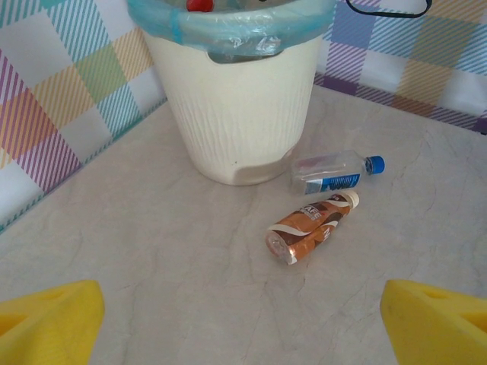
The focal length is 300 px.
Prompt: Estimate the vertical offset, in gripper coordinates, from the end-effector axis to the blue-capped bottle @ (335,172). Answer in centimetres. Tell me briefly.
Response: You'd move 12.4 cm down.

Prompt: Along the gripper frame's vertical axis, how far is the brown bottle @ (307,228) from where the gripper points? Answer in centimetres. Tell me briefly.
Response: Move 16.1 cm down.

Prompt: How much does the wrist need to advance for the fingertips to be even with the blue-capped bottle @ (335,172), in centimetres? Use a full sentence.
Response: Projected onto the approach axis, the distance from the fingertips to the blue-capped bottle @ (335,172) comes to 37.6 cm.

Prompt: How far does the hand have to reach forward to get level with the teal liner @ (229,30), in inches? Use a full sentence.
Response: The along-axis distance from the fingertips to the teal liner @ (229,30) works out to 10.6 in.

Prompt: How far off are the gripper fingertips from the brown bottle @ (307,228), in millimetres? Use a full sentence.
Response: The distance separating the brown bottle @ (307,228) from the fingertips is 328 mm.

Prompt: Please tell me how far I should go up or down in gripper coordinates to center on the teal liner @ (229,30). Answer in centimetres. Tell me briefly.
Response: You'd move 7.9 cm up.

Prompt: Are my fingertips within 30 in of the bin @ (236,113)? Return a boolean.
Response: True

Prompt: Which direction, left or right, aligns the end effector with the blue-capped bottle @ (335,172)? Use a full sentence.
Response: To reach the blue-capped bottle @ (335,172), the hand has to go right.

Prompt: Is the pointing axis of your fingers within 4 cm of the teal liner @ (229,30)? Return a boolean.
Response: False

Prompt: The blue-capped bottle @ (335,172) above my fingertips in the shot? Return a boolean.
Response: True.

